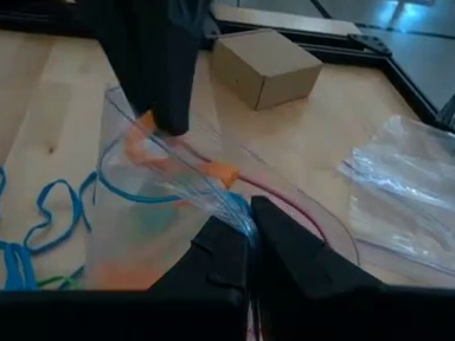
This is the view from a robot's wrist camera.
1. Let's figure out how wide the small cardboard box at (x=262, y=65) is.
About 14.1 cm, judging by the image.
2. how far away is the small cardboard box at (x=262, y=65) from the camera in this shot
47.7 cm or so.
